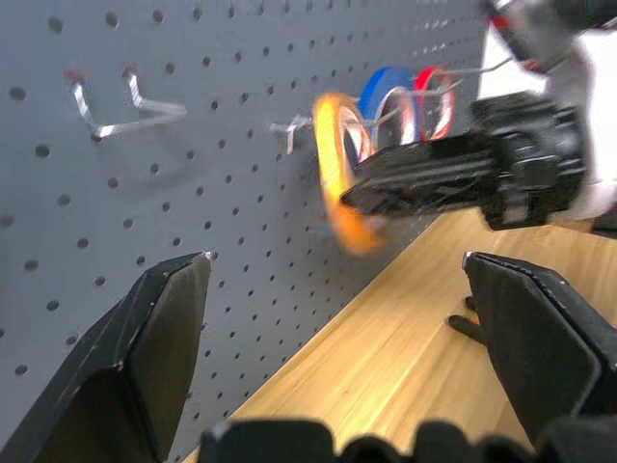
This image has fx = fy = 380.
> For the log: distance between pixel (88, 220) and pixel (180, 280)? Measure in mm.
Roughly 155 millimetres.
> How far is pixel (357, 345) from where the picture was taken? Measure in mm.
Roughly 387 millimetres.
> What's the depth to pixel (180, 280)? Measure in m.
Roughly 0.08 metres.
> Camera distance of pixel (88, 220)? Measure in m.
Roughly 0.21 metres.
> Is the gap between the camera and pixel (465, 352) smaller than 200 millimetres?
No.
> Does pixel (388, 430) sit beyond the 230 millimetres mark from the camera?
Yes.
